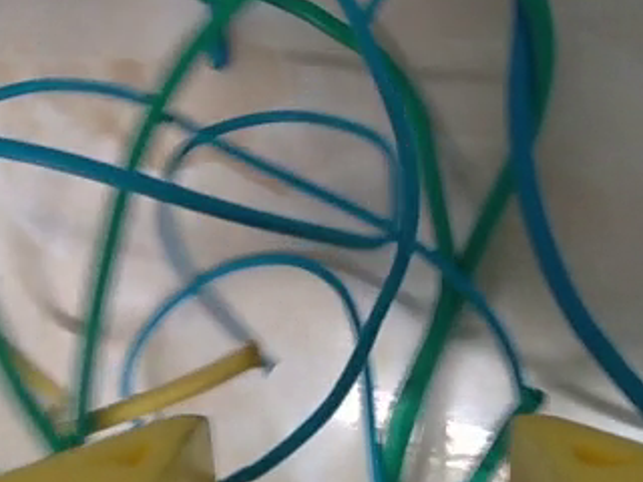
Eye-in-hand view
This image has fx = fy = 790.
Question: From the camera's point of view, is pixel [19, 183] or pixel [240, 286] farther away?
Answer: Pixel [19, 183].

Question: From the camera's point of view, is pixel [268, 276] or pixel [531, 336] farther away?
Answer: Pixel [268, 276].

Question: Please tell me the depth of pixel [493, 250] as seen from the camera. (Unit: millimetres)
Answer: ~117 mm.

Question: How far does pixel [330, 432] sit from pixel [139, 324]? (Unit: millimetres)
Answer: ~45 mm.

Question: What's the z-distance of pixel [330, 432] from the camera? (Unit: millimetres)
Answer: ~138 mm.

